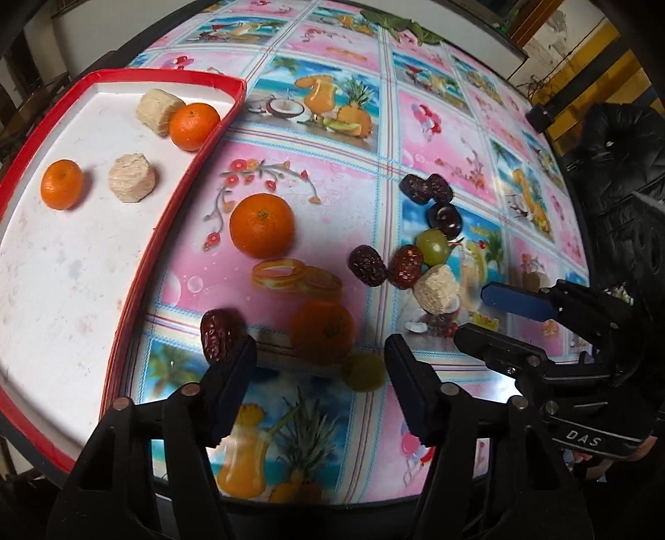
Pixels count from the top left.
Operator: At what distance from the camera does the spot at (378,179) appear? (Unit: centimetres) Answer in JSON.
Robot: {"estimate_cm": 18.7}
Operator: At what distance from the camera does the spot at (381,153) appear? (Unit: centimetres) Answer in JSON.
Robot: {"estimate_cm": 19.6}
Operator: At what distance from the camera does the spot at (129,381) appear? (Unit: centimetres) Answer in JSON.
Robot: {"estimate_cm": 11.1}
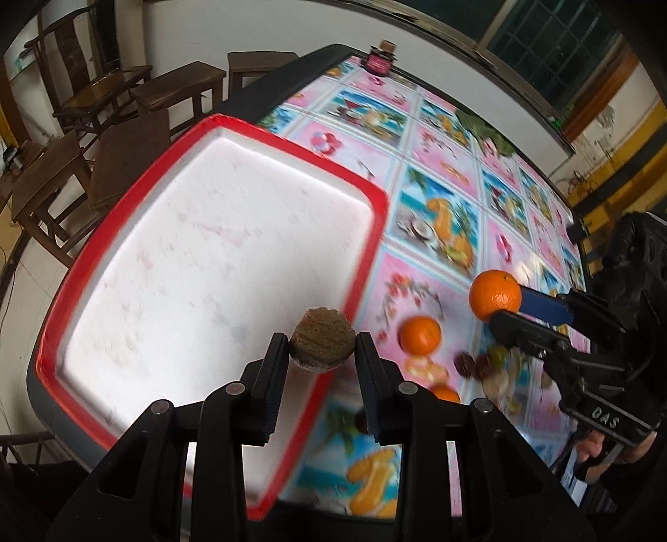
Operator: At what distance from the camera does the round brown rough-skinned fruit @ (323,343) appear? (Unit: centimetres) Answer in JSON.
Robot: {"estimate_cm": 11.1}
Operator: At what distance from the camera does the red-rimmed white tray @ (366,254) appear? (Unit: centimetres) Answer in JSON.
Robot: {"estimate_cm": 22.4}
Operator: At what distance from the camera does the spot at (175,304) appear? (Unit: centimetres) Answer in JSON.
Robot: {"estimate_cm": 17.2}
